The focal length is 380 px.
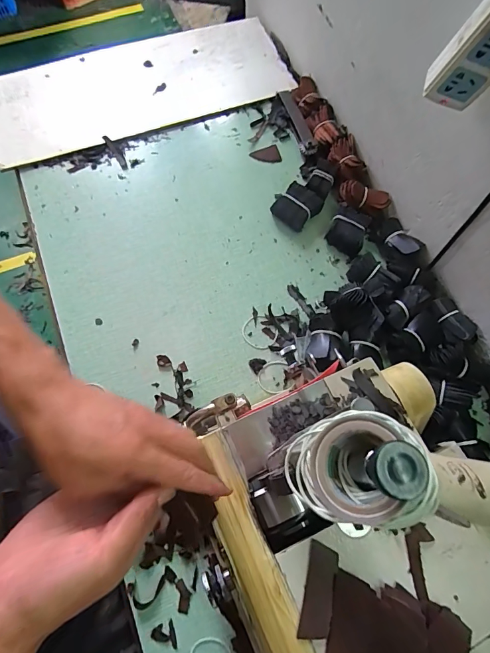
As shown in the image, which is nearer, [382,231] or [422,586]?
[422,586]

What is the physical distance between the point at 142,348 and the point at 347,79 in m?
0.540

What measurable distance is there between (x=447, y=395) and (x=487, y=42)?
0.380 meters

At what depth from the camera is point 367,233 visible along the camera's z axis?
24.53 inches

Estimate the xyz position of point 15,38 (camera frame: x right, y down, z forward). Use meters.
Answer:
(-1.145, -1.436, 1.882)

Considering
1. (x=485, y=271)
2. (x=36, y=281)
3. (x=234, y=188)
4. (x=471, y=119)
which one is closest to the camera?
(x=471, y=119)

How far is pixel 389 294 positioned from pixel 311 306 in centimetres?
11.3

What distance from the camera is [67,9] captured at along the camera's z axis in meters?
1.879

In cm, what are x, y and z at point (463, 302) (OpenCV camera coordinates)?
(31.1, -3.5, 53.8)

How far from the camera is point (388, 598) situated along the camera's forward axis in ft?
1.026

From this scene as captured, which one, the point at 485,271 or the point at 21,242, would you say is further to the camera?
the point at 21,242

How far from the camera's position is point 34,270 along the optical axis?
1.415m

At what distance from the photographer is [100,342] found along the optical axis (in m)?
0.539

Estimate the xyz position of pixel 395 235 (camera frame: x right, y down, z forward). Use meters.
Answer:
(0.234, -0.142, 0.587)

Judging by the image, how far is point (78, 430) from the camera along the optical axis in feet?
0.847

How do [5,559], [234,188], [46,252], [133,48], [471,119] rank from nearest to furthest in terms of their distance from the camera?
1. [5,559]
2. [471,119]
3. [46,252]
4. [234,188]
5. [133,48]

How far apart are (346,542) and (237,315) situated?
1.059ft

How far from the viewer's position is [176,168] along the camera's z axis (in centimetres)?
64.5

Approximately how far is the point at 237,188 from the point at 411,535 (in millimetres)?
549

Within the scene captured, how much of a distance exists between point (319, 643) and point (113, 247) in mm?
545

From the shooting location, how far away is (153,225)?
610 millimetres

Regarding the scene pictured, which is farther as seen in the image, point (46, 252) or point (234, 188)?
point (234, 188)

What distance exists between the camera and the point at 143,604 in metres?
0.431
